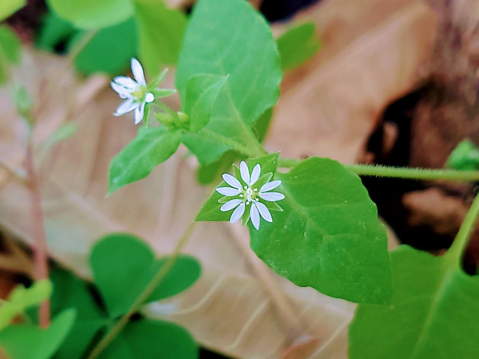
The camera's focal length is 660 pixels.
> How far apart, point to point, are the white flower at (249, 195) and the thin stem at (37, 233)?
Options: 54 millimeters | 110 millimeters
54 millimeters
> What's the grasp width for the small green leaflet at (327, 234)?
Options: 15 millimeters | 26 millimeters
15 millimeters
> Could you estimate how far the white flower at (249, 195) is from the camera?
Options: 139 millimeters | 83 millimeters
83 millimeters
